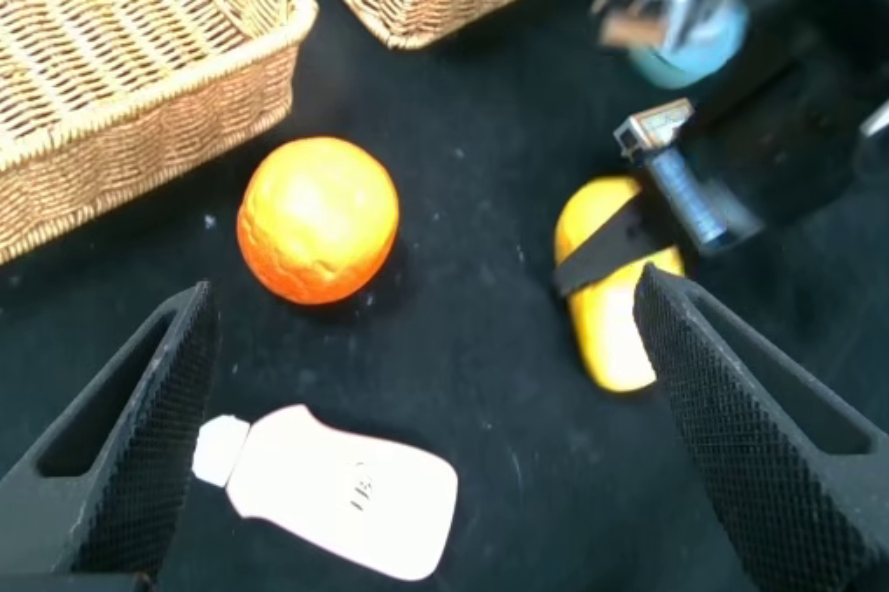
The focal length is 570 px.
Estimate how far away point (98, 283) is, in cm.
26.1
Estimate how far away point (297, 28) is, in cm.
26.0
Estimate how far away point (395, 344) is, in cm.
29.4
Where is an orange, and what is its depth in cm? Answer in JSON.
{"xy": [318, 210], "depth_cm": 23.2}
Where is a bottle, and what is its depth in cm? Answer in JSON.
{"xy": [353, 489], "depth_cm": 23.4}
